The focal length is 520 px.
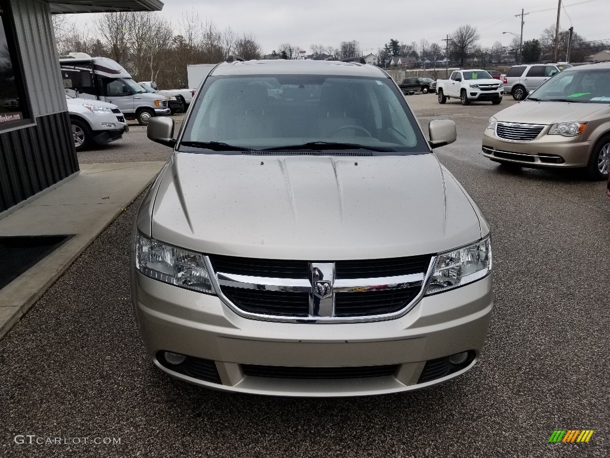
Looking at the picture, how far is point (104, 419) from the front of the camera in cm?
261

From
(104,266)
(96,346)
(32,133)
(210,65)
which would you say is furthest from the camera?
(210,65)

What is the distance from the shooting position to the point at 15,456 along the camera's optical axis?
93.7 inches

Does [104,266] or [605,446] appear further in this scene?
[104,266]

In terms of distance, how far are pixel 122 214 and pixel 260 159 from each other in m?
3.95

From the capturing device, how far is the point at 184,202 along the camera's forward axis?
2590 mm

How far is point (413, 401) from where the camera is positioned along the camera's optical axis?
2762 mm

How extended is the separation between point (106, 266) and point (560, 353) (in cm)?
373

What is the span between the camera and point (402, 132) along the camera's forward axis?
3.62 metres

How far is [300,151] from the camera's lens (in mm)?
3301

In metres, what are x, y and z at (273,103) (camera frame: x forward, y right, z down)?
(3.70, -0.22, -0.89)

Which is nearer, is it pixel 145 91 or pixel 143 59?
pixel 145 91

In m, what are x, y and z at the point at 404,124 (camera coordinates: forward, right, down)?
(3.69, 0.71, -0.75)

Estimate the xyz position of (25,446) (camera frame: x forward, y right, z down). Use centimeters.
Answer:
(244, -132, 103)

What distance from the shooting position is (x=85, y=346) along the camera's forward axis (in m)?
3.32

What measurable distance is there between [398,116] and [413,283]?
183cm

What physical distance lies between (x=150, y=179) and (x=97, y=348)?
5.75 m

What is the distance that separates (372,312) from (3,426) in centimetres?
192

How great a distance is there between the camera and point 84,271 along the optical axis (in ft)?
15.2

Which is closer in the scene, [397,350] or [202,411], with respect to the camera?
[397,350]

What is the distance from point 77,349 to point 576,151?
759 centimetres

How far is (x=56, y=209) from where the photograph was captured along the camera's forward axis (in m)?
6.73

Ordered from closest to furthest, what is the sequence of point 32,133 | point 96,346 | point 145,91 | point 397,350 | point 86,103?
point 397,350 < point 96,346 < point 32,133 < point 86,103 < point 145,91
